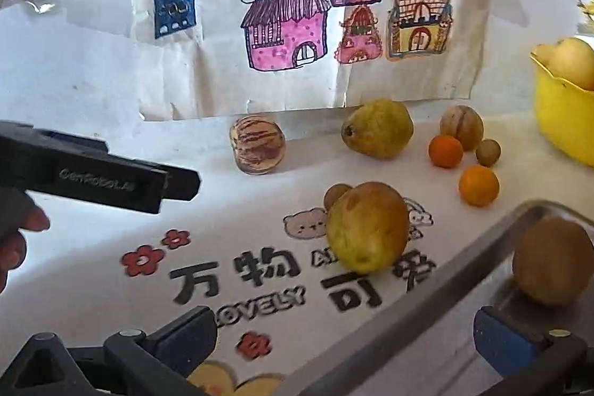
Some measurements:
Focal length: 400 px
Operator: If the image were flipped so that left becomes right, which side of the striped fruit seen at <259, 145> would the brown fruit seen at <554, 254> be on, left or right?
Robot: left
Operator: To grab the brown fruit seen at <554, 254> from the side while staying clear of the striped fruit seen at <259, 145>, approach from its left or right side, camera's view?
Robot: right
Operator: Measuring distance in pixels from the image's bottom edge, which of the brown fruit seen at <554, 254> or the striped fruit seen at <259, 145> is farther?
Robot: the striped fruit
